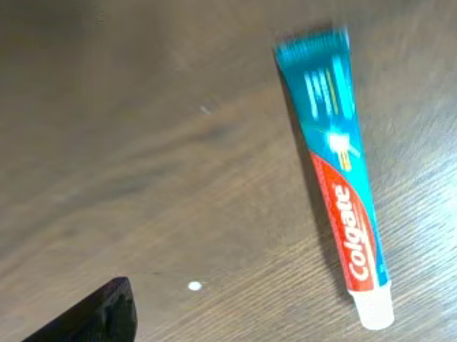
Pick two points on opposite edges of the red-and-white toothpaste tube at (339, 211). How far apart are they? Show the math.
Physical size ≈ 13.7 cm
Opposite edges: (310, 34), (356, 307)
Size in the image = √((356 − 310)² + (307 − 34)²) = 277 px
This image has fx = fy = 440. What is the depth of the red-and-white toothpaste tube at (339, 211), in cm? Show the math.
Depth = focal length × physical size ÷ size in the image = 440 × 13.7 ÷ 277 = 21.8 cm
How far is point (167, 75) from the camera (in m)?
0.217
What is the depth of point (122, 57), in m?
0.216
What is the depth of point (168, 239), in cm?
23.1
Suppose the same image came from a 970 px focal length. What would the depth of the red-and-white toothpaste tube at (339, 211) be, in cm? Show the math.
Depth = focal length × physical size ÷ size in the image = 970 × 13.7 ÷ 277 = 48.0 cm
